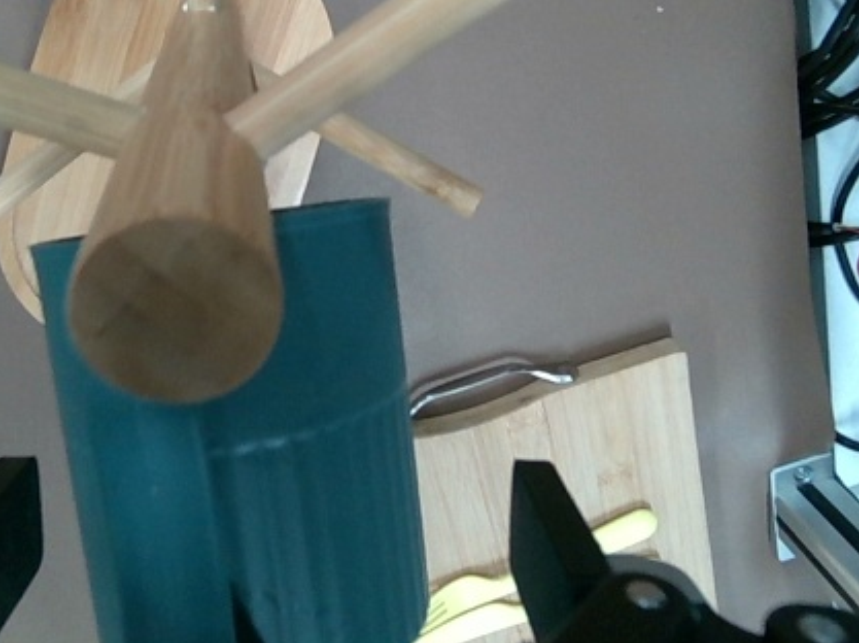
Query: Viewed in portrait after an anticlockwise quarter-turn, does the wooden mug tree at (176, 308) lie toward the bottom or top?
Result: bottom
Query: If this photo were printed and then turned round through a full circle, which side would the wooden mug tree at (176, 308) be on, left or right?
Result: left
